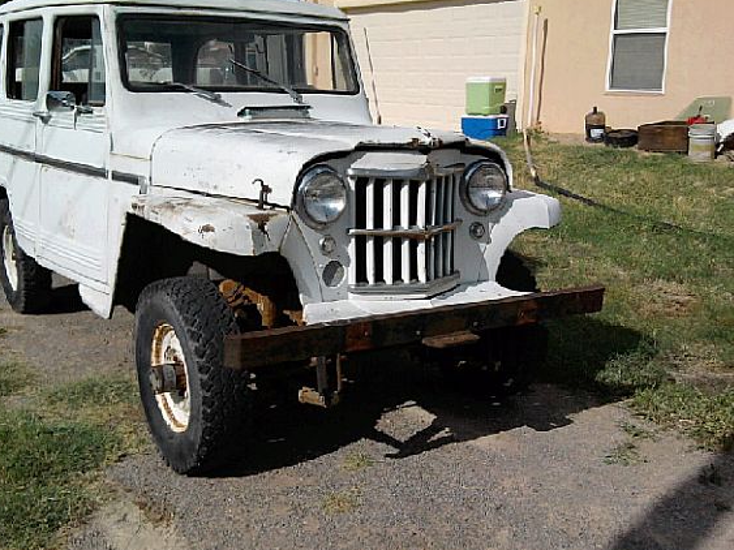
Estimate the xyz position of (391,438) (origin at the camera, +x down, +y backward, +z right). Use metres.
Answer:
(0.79, -4.43, 0.12)

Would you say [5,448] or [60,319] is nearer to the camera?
[5,448]

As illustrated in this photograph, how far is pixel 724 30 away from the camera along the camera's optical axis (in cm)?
1080

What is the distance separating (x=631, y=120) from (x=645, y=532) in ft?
30.2

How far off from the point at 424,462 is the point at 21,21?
374cm

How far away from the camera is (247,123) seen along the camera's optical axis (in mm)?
4720

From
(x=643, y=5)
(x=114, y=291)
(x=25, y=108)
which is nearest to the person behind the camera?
(x=114, y=291)

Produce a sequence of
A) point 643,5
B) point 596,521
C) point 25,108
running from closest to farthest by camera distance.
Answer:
point 596,521 → point 25,108 → point 643,5

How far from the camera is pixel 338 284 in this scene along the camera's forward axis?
3.86m

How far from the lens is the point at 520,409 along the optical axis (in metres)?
4.81

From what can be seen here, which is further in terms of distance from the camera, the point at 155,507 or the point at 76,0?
the point at 76,0

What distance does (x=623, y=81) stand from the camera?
12041 millimetres

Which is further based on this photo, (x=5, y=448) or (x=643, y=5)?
(x=643, y=5)

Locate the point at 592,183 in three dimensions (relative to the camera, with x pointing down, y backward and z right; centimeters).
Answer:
(-104, -1041, 254)

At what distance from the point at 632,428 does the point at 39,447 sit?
9.23 feet

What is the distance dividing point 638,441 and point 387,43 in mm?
12273

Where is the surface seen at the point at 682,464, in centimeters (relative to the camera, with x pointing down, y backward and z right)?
(85, -415, 142)

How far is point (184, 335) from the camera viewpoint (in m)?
3.68

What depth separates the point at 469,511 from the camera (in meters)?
3.69

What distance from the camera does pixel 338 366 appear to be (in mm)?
3692

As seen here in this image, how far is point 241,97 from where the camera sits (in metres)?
4.96

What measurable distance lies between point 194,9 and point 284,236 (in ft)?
6.21

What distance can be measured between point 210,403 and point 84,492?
68 centimetres
